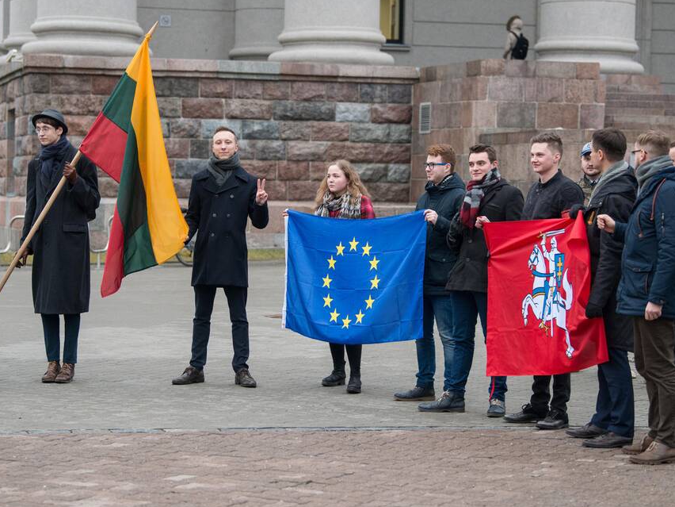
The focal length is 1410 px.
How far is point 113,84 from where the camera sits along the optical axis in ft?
80.1

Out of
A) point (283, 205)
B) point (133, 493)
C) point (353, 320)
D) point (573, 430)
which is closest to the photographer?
point (133, 493)

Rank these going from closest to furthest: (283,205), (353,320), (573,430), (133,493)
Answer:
(133,493), (573,430), (353,320), (283,205)

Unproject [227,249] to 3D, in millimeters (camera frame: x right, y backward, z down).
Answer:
(-827, -10610, -30)

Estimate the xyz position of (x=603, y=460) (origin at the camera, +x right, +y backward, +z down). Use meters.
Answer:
(1.50, -8.00, 1.17)

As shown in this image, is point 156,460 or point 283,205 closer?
point 156,460

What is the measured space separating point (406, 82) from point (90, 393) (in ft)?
53.5

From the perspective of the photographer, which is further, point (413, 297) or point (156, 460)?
point (413, 297)

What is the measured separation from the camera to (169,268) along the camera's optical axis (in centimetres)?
2233

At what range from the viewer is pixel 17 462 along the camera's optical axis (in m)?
7.59

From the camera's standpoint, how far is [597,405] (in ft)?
28.7

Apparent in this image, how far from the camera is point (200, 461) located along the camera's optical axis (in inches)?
303

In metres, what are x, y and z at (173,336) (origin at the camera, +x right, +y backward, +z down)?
(-1.58, -13.57, 0.79)

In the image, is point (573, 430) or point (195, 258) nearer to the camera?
point (573, 430)

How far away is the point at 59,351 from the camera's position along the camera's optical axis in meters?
11.1

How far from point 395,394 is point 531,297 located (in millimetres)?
1461

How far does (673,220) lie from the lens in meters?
7.77

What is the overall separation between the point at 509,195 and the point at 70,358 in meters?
3.62

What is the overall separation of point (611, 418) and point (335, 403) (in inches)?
83.5

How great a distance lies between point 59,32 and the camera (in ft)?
80.5

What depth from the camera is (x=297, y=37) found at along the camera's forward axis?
25.1 metres

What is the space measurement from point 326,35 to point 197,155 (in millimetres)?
3124

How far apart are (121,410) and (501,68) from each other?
15.3 metres
